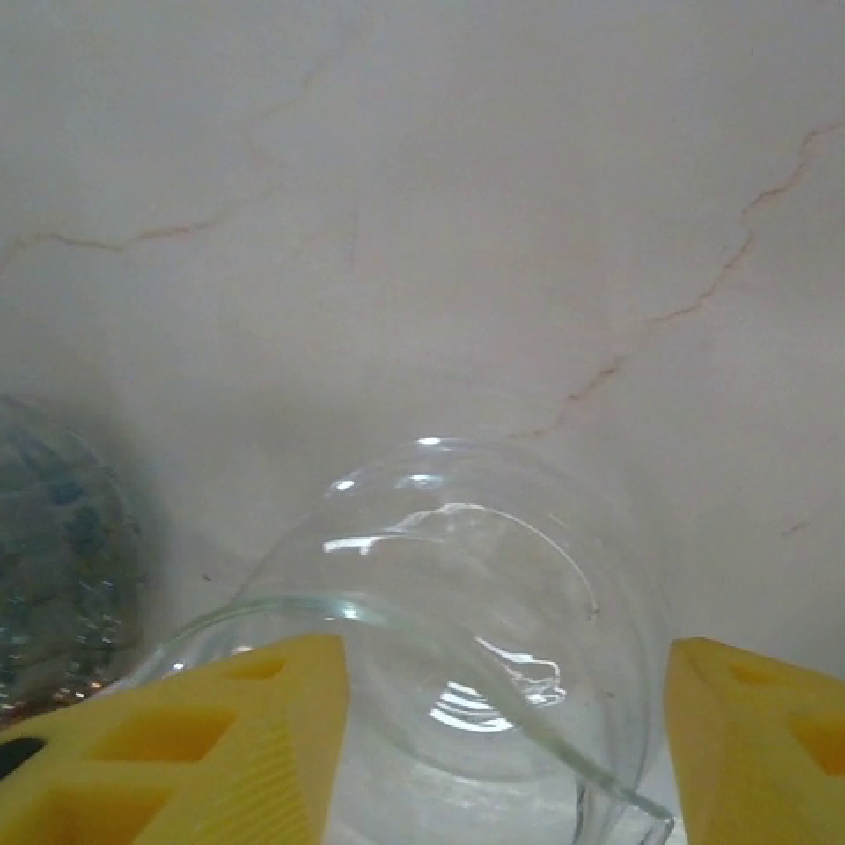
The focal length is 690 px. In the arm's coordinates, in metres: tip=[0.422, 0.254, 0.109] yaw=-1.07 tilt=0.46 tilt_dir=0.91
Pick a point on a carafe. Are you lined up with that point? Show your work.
Carafe: pixel (465, 618)
Where the gripper would land: (572, 535)
Offset right in the picture ≈ -0.030 m
Offset up in the picture ≈ -0.025 m
Picture right, in the arm's axes = (cos(yaw), sin(yaw)) = (cos(-1.07), sin(-1.07)) = (0.480, -0.877)
Picture up, in the arm's axes = (-sin(yaw), cos(yaw)) = (0.877, 0.480)
Move = offset right × picture right + offset up × picture up = -0.030 × (0.480, -0.877) + (-0.025) × (0.877, 0.480) = (-0.036, 0.014) m
Goal = tip + move = (0.422, 0.254) + (-0.036, 0.014) = (0.386, 0.268) m
Distance to move = √((-0.036)² + 0.014²) = 0.039 m
Lined up (within 0.02 m)? 0.039 ≥ 0.02, so no
